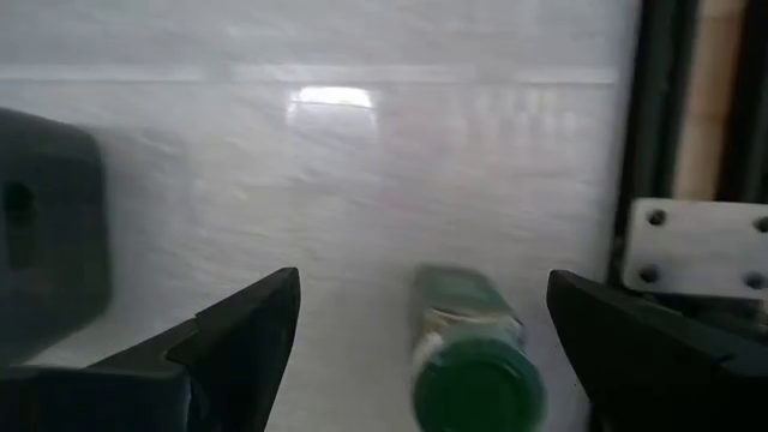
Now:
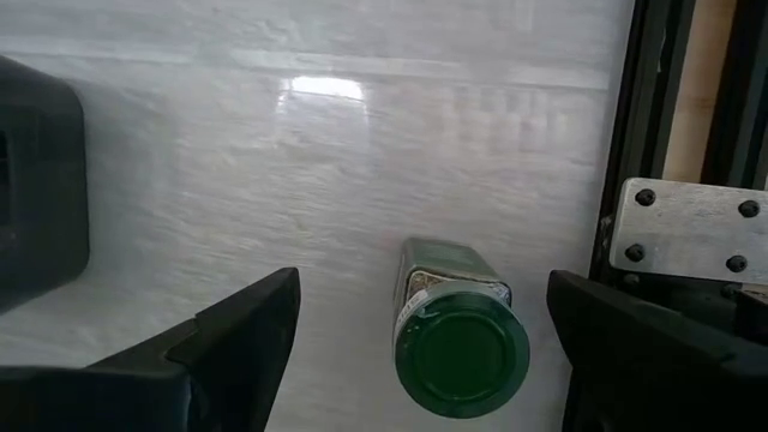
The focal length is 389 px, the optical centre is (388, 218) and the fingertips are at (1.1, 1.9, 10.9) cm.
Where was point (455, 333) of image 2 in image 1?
[470, 378]
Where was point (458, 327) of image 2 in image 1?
[471, 373]
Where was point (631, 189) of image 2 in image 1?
[642, 209]
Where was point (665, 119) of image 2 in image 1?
[673, 139]
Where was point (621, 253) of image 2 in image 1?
[634, 274]
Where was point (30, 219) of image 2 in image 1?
[56, 263]
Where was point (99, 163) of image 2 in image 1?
[117, 205]
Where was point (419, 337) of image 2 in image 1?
[435, 384]
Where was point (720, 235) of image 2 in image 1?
[736, 253]
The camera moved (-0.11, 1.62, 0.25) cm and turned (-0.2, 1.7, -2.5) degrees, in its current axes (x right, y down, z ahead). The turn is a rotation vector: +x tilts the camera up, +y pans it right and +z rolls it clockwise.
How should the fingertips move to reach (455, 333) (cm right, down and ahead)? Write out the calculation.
In image 1: (470, 378)
Lens distortion: small
Without the rotation = (470, 378) rotated by (0.2, -1.7, 2.5) degrees = (451, 379)
Parallax in y = 379 - 333 = 46 px
Pixels from centre = 379 - 218 = 161 px
Depth = (focal length * move down - pixels from centre * move ahead) / parallax = (389 * 1.62 - 161 * 0.25) / 46 = (630.18 - 40.25) / 46 = 589.93 / 46 = 12.8 cm
Right of the camera = (x - centre x) * depth / focal length = (455 - 388) * 12.8 / 389 = 2.2 cm
Down from the camera = (y - centre y) * depth / focal length = (333 - 218) * 12.8 / 389 = 3.8 cm
From the fingertips = (right, down, depth) - fingertips = (2.2, 3.8, 12.8) - (1.1, 1.9, 10.9) = (1.1, 1.9, 1.9) cm
Between the fingers? no
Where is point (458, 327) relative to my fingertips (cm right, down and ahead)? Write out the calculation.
In image 1: (471, 373)
Lens distortion: small
Without the rotation = (471, 373) rotated by (0.2, -1.7, 2.5) degrees = (452, 374)
Parallax in y = 374 - 327 = 47 px
Pixels from centre = 374 - 218 = 156 px
Depth = (focal length * move down - pixels from centre * move ahead) / parallax = (389 * 1.62 - 156 * 0.25) / 47 = (630.18 - 39) / 47 = 591.18 / 47 = 12.6 cm
Right of the camera = (x - centre x) * depth / focal length = (458 - 388) * 12.6 / 389 = 2.3 cm
Down from the camera = (y - centre y) * depth / focal length = (327 - 218) * 12.6 / 389 = 3.5 cm
From the fingertips = (right, down, depth) - fingertips = (2.3, 3.5, 12.6) - (1.1, 1.9, 10.9) = (1.2, 1.6, 1.7) cm
Between the fingers? no
